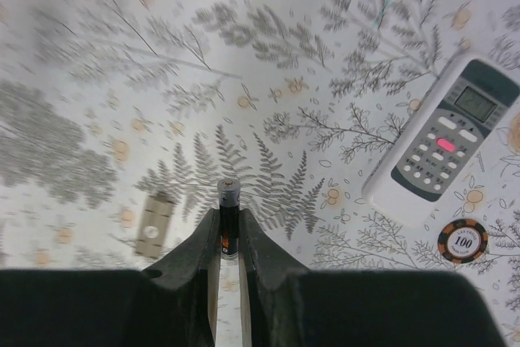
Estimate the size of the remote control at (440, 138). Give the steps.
Actual size ≈ 13.1 cm
Opposite edges: (385, 215), (494, 66)
Size in the image = √((494 - 385)² + (215 - 66)²) = 185 px
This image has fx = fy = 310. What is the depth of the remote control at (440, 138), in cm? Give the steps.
Distance from the camera = focal length · actual size / size in the image = 310 · 13.1 / 185 = 22.0 cm
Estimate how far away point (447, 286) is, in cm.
3.2
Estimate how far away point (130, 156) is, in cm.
26.3
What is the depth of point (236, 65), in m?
0.24
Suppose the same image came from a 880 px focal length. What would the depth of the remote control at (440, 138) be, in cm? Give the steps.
Distance from the camera = focal length · actual size / size in the image = 880 · 13.1 / 185 = 62.3 cm
